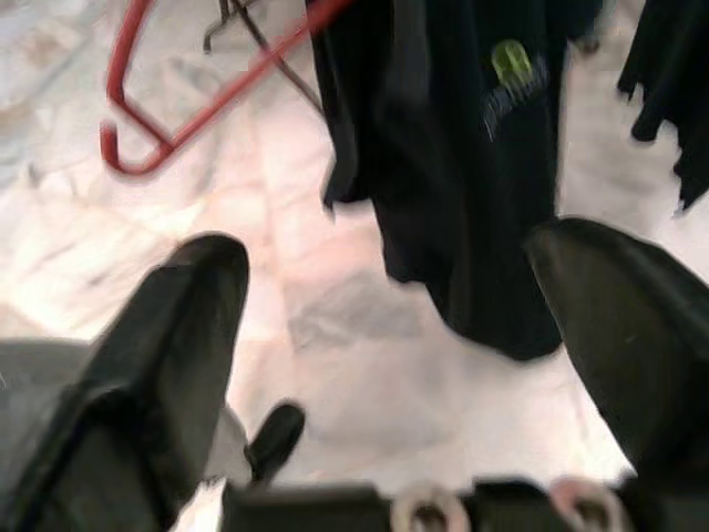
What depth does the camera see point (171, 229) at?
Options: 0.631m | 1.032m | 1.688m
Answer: 1.032m
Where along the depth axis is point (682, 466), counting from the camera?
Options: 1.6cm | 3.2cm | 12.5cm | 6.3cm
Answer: 6.3cm
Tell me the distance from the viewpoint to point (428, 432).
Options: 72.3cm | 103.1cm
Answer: 72.3cm
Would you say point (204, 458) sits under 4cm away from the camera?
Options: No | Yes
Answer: No
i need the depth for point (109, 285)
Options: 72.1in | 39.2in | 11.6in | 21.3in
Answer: 39.2in
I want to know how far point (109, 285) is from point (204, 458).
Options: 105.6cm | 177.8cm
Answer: 105.6cm
